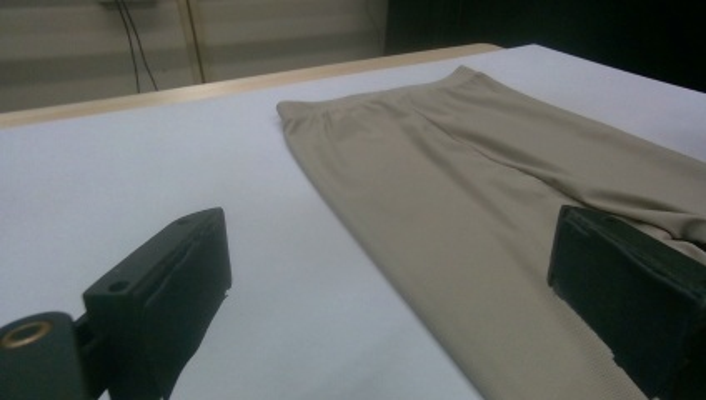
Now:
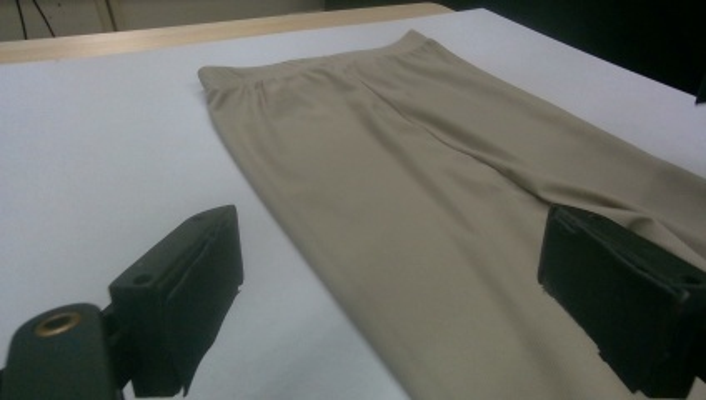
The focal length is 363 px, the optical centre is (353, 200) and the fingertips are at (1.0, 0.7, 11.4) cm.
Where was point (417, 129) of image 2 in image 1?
[464, 147]
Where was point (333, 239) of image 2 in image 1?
[387, 235]
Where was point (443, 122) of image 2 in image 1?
[490, 141]
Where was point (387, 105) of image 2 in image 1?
[436, 128]
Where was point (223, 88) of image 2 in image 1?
[296, 118]
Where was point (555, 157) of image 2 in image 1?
[603, 168]
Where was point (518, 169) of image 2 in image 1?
[563, 178]
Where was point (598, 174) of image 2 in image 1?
[651, 182]
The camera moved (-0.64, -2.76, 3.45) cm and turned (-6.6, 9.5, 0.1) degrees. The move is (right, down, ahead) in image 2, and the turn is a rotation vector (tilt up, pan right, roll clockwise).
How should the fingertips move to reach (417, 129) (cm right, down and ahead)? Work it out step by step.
In image 1: (464, 147)
Lens distortion: small
Without the rotation = (464, 147) rotated by (6.6, -9.5, -0.1) degrees = (402, 106)
Disparity in y = 106 - 129 = -23 px
Pixels from centre = 106 - 200 = -94 px
Depth = (focal length × move down - pixels from centre × move ahead) / disparity = (363 × (-2.76) - (-94) × 3.45) / (-23) = (-1001.88 - (-324.3)) / (-23) = -677.58 / (-23) = 29.5 cm
Right of the camera = (x - centre x) × depth / focal length = (417 - 353) × 29.5 / 363 = 5.2 cm
Down from the camera = (y - centre y) × depth / focal length = (129 - 200) × 29.5 / 363 = -5.8 cm
Offset = (right, down, depth) - fingertips = (5.2, -5.8, 29.5) - (1.0, 0.7, 11.4) = (4.2, -6.5, 18.1) cm
Between the fingers? no
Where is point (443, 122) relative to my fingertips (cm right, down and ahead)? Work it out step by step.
In image 1: (490, 141)
Lens distortion: small
Without the rotation = (490, 141) rotated by (6.6, -9.5, -0.1) degrees = (427, 101)
Disparity in y = 101 - 122 = -21 px
Pixels from centre = 101 - 200 = -99 px
Depth = (focal length × move down - pixels from centre × move ahead) / disparity = (363 × (-2.76) - (-99) × 3.45) / (-21) = (-1001.88 - (-341.55)) / (-21) = -660.33 / (-21) = 31.4 cm
Right of the camera = (x - centre x) × depth / focal length = (443 - 353) × 31.4 / 363 = 7.8 cm
Down from the camera = (y - centre y) × depth / focal length = (122 - 200) × 31.4 / 363 = -6.7 cm
Offset = (right, down, depth) - fingertips = (7.8, -6.7, 31.4) - (1.0, 0.7, 11.4) = (6.8, -7.4, 20.0) cm
Between the fingers? no
